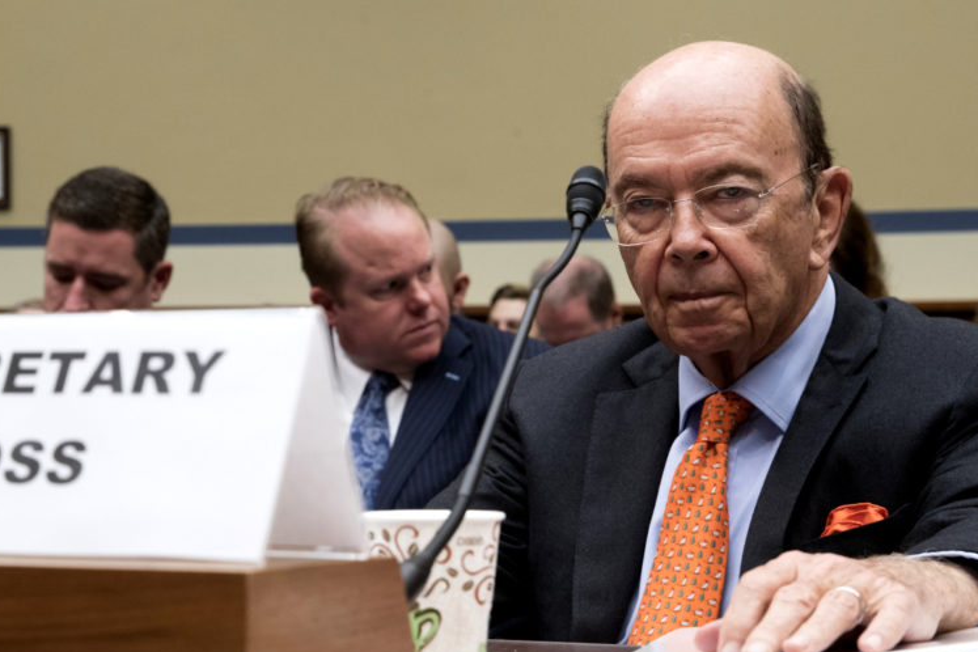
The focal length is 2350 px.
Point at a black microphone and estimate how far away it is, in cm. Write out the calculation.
Pixel: (580, 220)
Edges: (411, 598), (598, 169)
Span in the image = sqrt((598 - 411)^2 + (598 - 169)^2) = 468 px
Physical span: about 25.9 cm
Depth = focal length * physical span / span in the image = 2350 * 25.9 / 468 = 130.1 cm
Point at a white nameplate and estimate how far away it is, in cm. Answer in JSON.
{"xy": [45, 435], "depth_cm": 106.0}
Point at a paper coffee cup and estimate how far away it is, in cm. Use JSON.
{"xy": [445, 596], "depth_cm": 122.0}
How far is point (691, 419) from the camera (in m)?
1.844
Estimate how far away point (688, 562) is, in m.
1.709
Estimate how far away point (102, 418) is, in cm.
105.7
